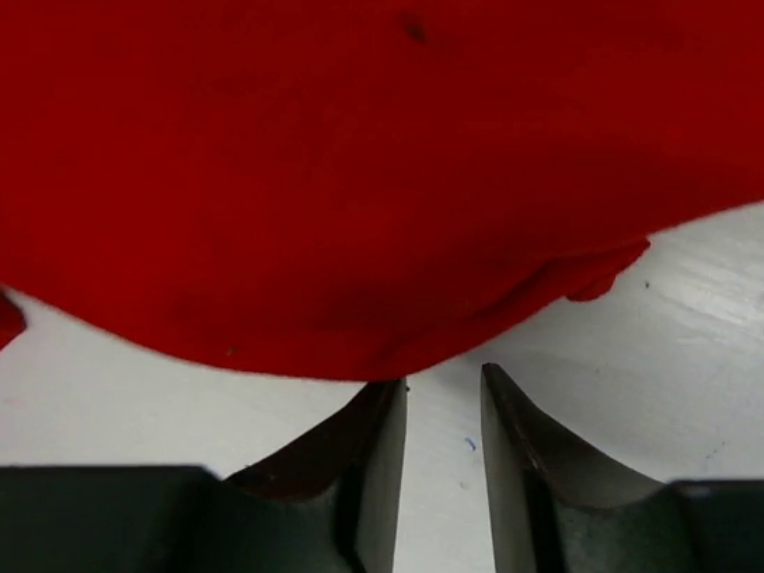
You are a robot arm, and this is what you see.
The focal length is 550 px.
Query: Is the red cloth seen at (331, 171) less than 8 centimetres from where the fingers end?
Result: yes
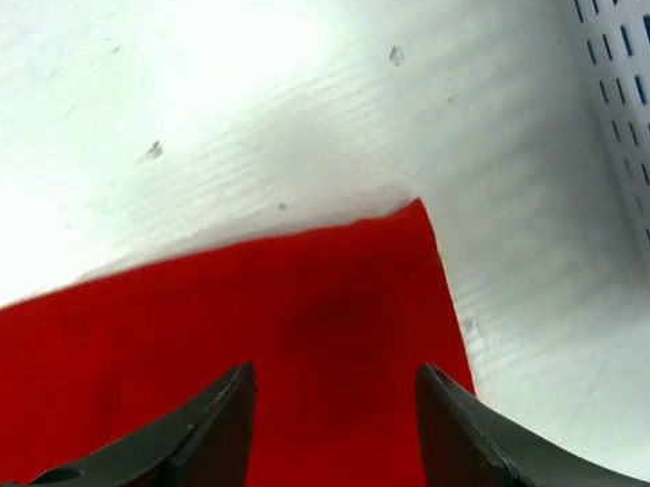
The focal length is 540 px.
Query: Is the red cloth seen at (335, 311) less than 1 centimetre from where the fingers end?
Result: no
